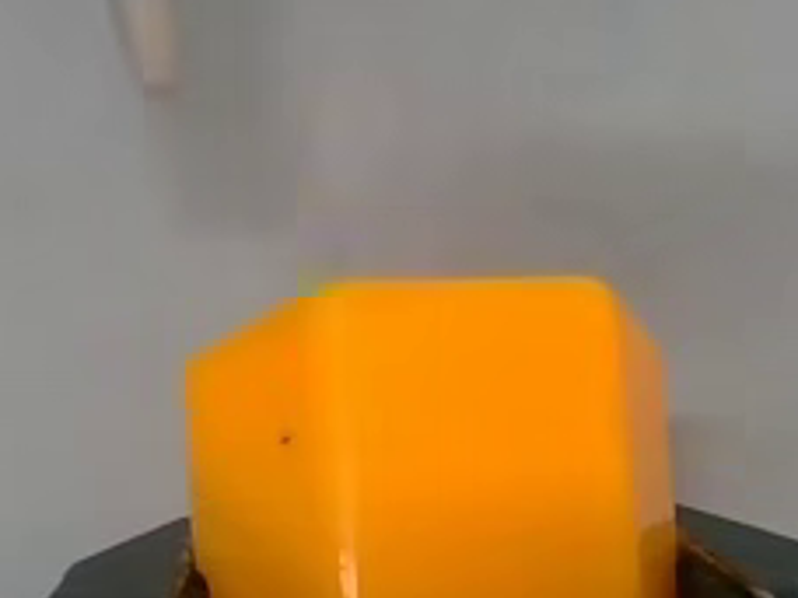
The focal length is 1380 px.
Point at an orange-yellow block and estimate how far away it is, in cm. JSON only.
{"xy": [425, 463], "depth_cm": 7.8}
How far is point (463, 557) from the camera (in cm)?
7.8
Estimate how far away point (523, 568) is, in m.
0.078
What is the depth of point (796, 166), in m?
0.110
